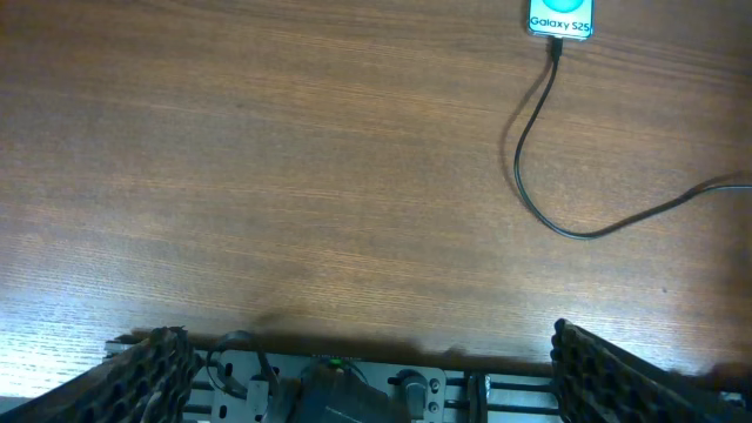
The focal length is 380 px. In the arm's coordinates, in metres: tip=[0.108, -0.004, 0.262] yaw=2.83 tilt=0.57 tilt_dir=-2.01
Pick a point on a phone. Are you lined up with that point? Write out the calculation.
Phone: pixel (559, 18)
Spot straight below the gripper: (353, 278)
Error right in the picture: about 0.215 m
Error up in the picture: about 0.273 m
Picture right, in the arm's axes = (cos(yaw), sin(yaw)) = (cos(2.83), sin(2.83)) = (-0.952, 0.307)
Picture up, in the arm's axes = (-sin(yaw), cos(yaw)) = (-0.307, -0.952)
Move = error right * picture right + error up * picture up = 0.215 * (-0.952, 0.307) + 0.273 * (-0.307, -0.952) = (-0.288, -0.194) m
Goal = tip + move = (0.108, -0.004) + (-0.288, -0.194) = (-0.180, -0.198) m
Distance to move = sqrt((-0.288)^2 + (-0.194)^2) = 0.347 m
Lined up (within 0.02 m)? 0.347 >= 0.02, so no
